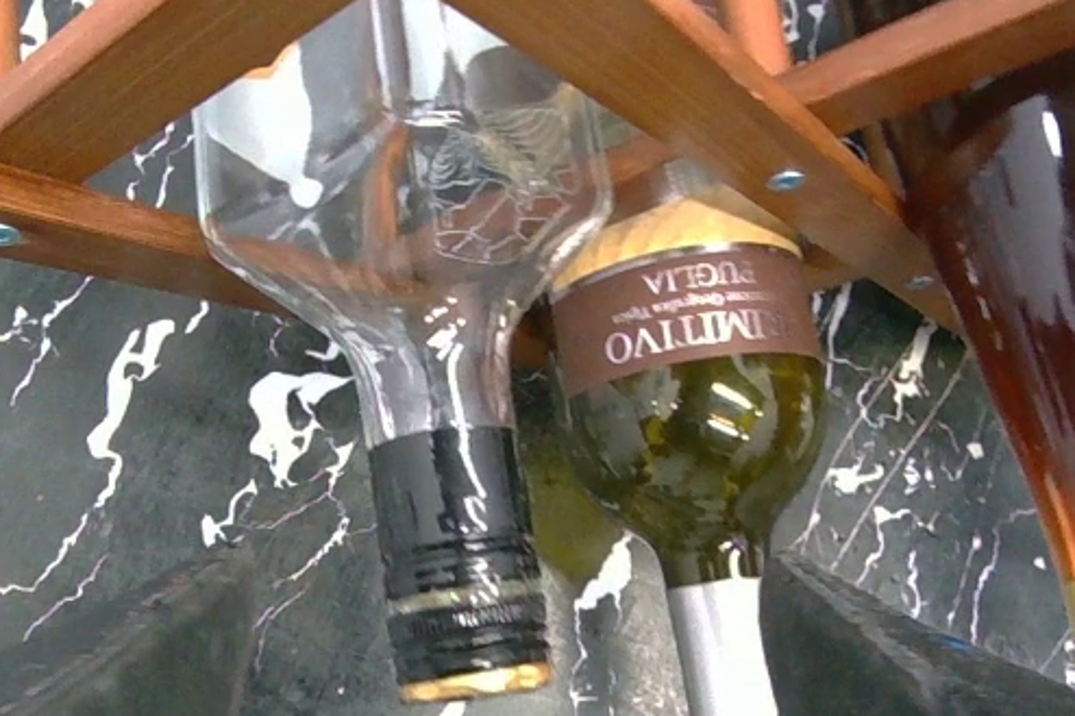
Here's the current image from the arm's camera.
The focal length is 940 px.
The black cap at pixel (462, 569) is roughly 3 centimetres across.
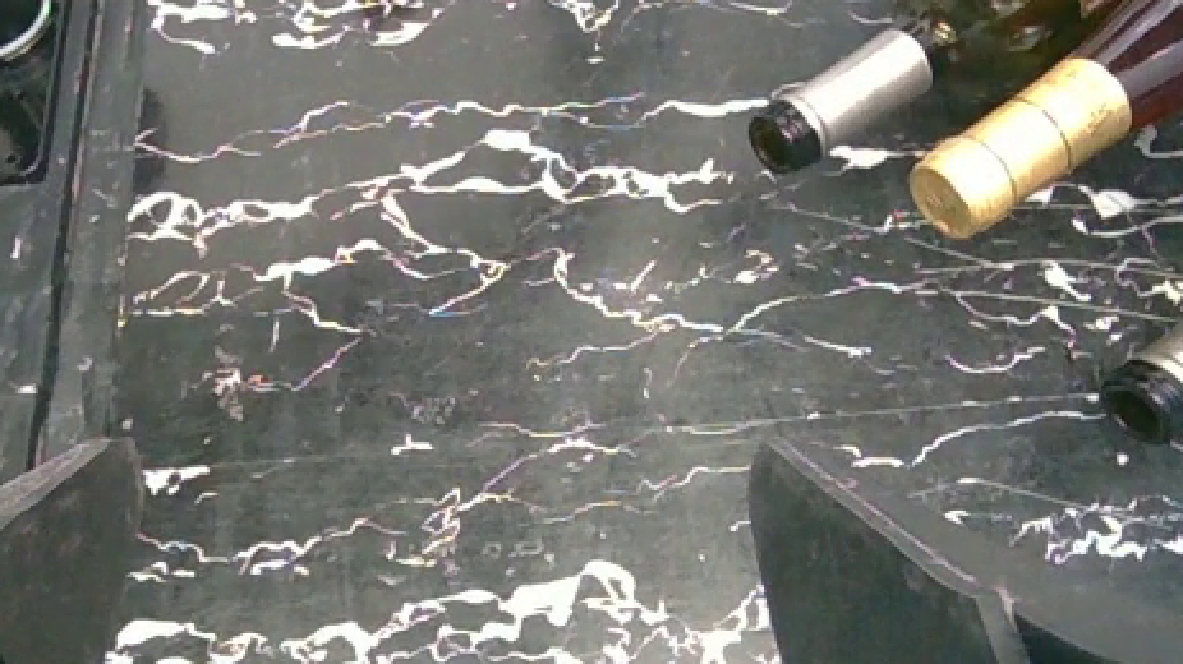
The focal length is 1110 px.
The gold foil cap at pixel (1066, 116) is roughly 3 centimetres across.
